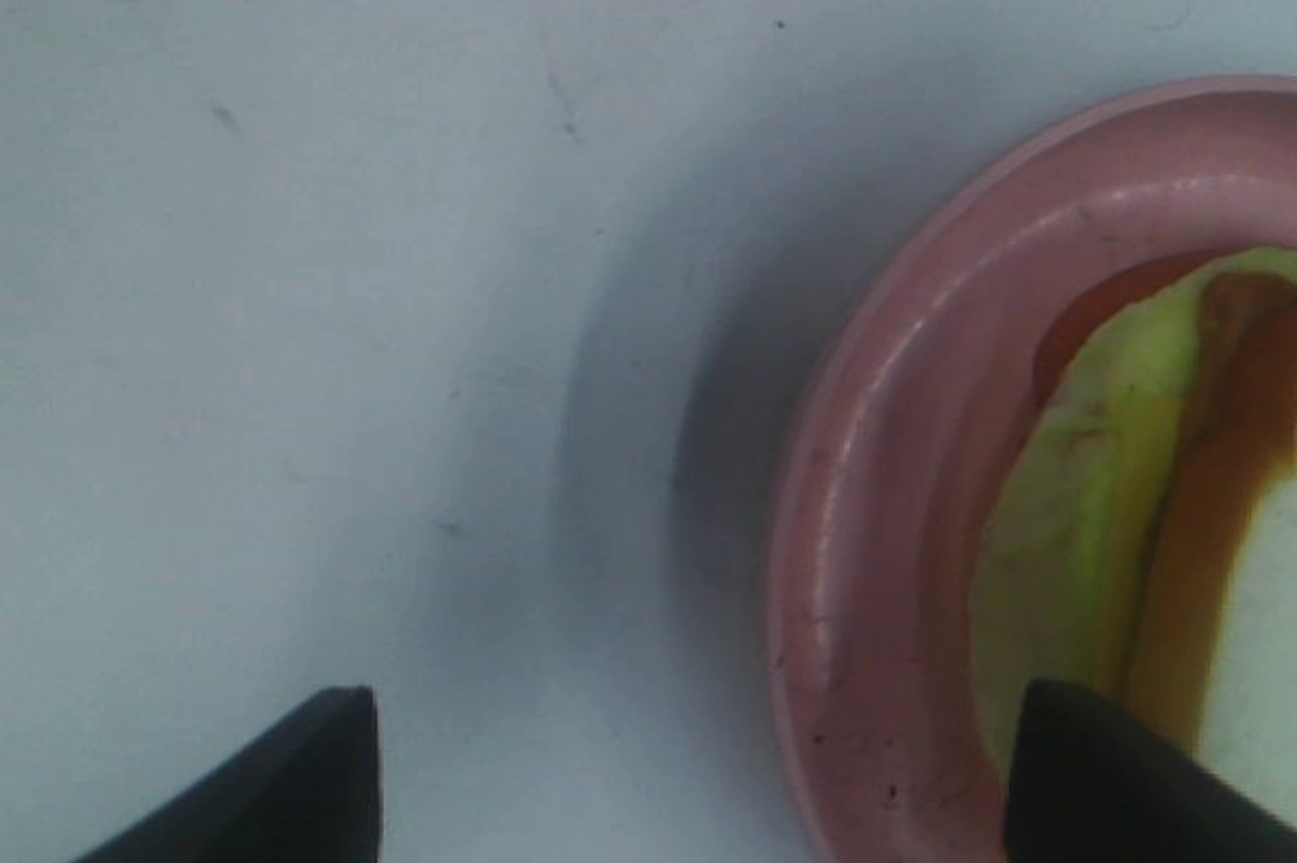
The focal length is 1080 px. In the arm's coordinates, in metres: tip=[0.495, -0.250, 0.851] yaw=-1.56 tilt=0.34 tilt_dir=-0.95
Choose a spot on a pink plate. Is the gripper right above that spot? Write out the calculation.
Pink plate: pixel (1223, 162)
Going straight down, the gripper lands at: (546, 557)
Error right in the image ≈ 0.137 m
Error up in the image ≈ 0.079 m
Image right, in the arm's axes = (cos(yaw), sin(yaw)) = (cos(-1.56), sin(-1.56)) = (0.011, -1.000)
Image up, in the arm's axes = (-sin(yaw), cos(yaw)) = (1.000, 0.011)
Move = error right × image right + error up × image up = 0.137 × (0.011, -1.000) + 0.079 × (1.000, 0.011) = (0.081, -0.136) m
New position = tip + move = (0.495, -0.250) + (0.081, -0.136) = (0.576, -0.386) m
Distance to move = √(0.081² + (-0.136)²) = 0.158 m
Lined up (within 0.02 m)? 0.158 ≥ 0.02, so no
